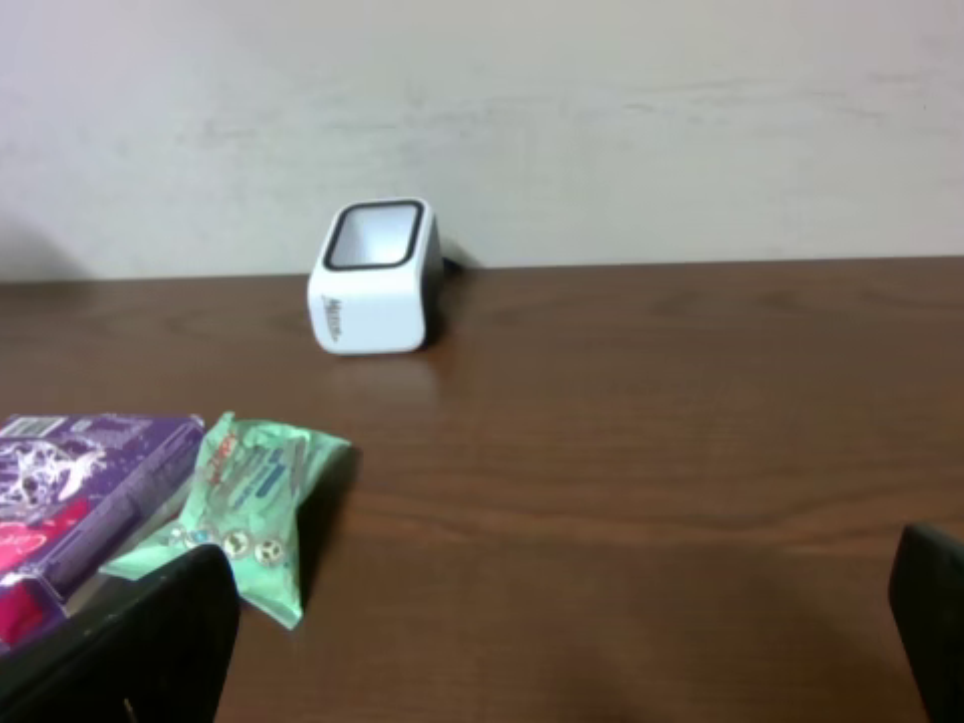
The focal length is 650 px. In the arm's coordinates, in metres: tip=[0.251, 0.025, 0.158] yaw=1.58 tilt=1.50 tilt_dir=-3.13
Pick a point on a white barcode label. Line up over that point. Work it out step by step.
White barcode label: pixel (27, 424)
Going straight down, the gripper lands: below the picture
Error right in the picture ≈ -0.297 m
Error up in the picture ≈ 0.223 m
Picture right, in the arm's axes = (cos(yaw), sin(yaw)) = (cos(1.58), sin(1.58)) = (-0.009, 1.000)
Picture up, in the arm's axes = (-sin(yaw), cos(yaw)) = (-1.000, -0.009)
Move = error right × picture right + error up × picture up = -0.297 × (-0.009, 1.000) + 0.223 × (-1.000, -0.009) = (-0.220, -0.299) m
Target = tip + move = (0.251, 0.025) + (-0.220, -0.299) = (0.031, -0.274) m
Length of the move = √((-0.220)² + (-0.299)²) = 0.371 m
Lined up to begin with (within 0.02 m)? 0.371 ≥ 0.02, so no
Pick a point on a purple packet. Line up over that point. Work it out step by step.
Purple packet: pixel (41, 499)
Going straight down, the gripper lands: below the picture
Error right in the picture ≈ -0.245 m
Error up in the picture ≈ 0.160 m
Picture right, in the arm's axes = (cos(yaw), sin(yaw)) = (cos(1.58), sin(1.58)) = (-0.009, 1.000)
Picture up, in the arm's axes = (-sin(yaw), cos(yaw)) = (-1.000, -0.009)
Move = error right × picture right + error up × picture up = -0.245 × (-0.009, 1.000) + 0.160 × (-1.000, -0.009) = (-0.158, -0.246) m
Target = tip + move = (0.251, 0.025) + (-0.158, -0.246) = (0.093, -0.221) m
Length of the move = √((-0.158)² + (-0.246)²) = 0.292 m
Lined up to begin with (within 0.02 m)? 0.292 ≥ 0.02, so no
